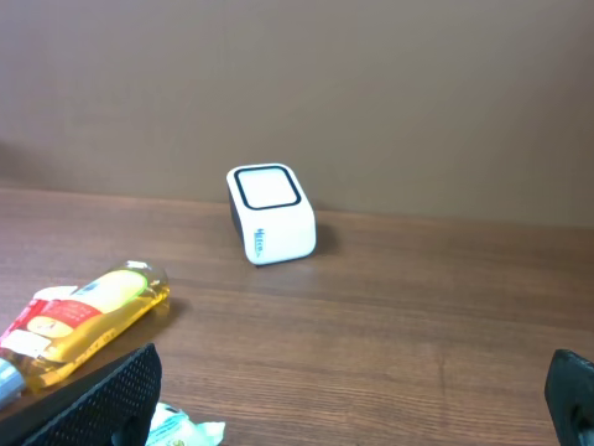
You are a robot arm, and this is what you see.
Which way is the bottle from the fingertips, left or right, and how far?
22.9 centimetres to the left.

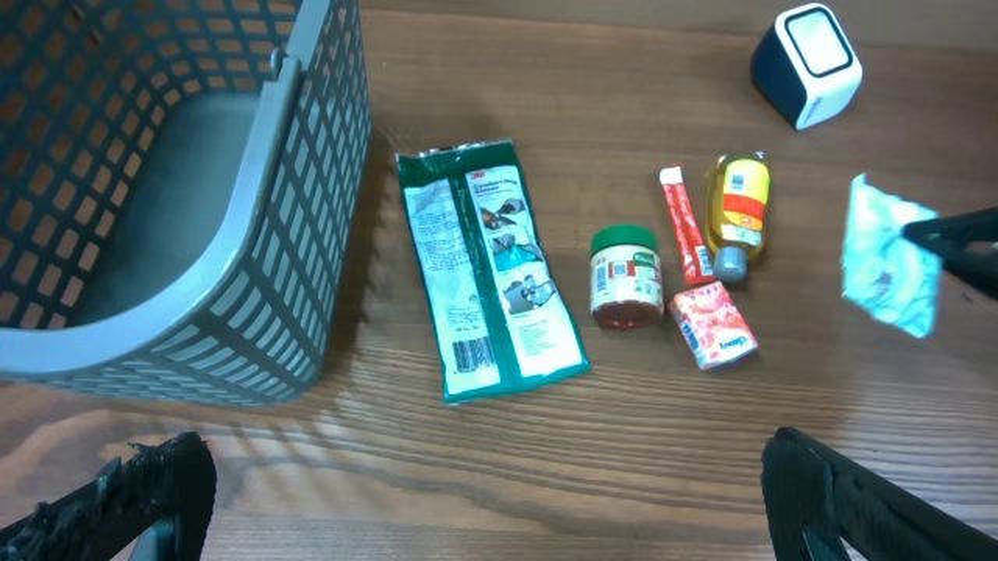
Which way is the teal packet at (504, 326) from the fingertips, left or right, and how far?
0.4 centimetres to the right.

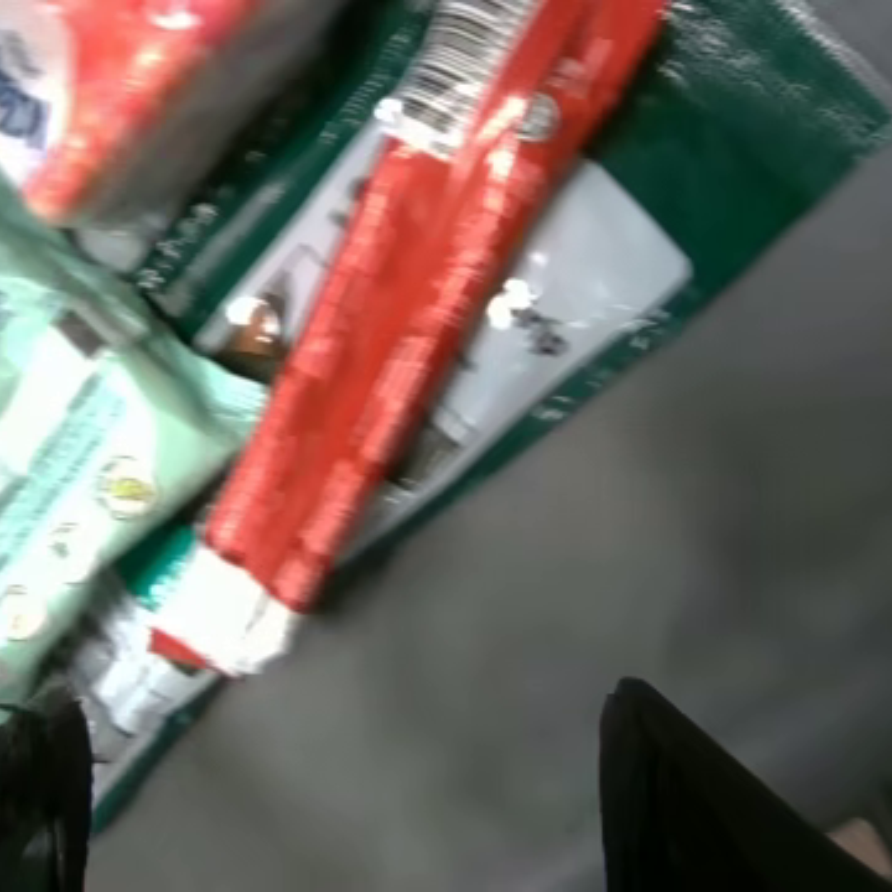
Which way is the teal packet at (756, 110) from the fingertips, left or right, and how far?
6.8 centimetres to the right.

